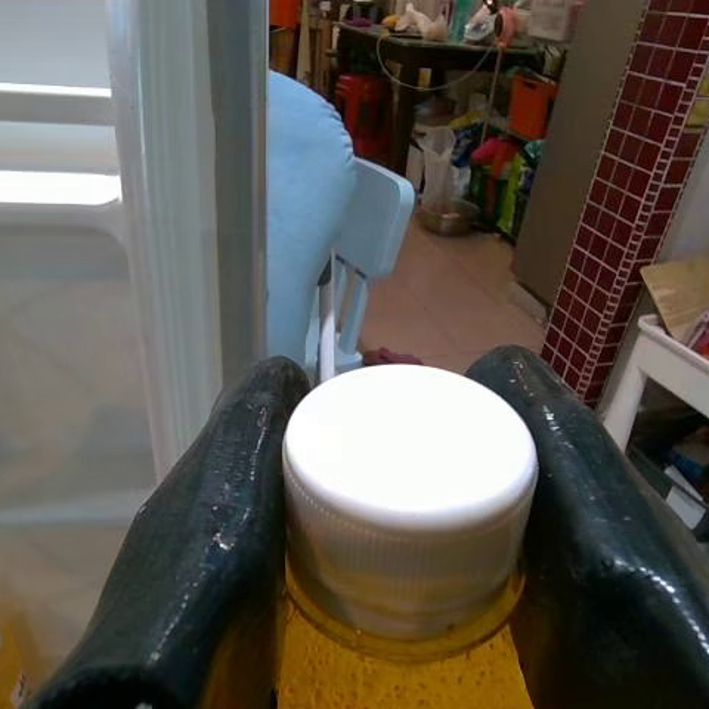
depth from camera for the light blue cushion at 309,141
73.4 centimeters

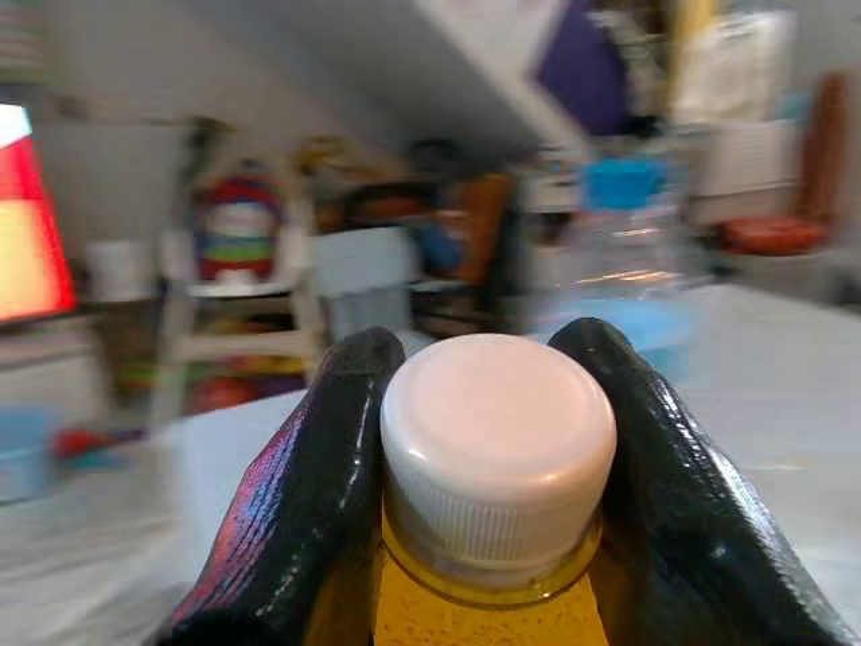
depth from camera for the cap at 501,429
6.2 centimeters

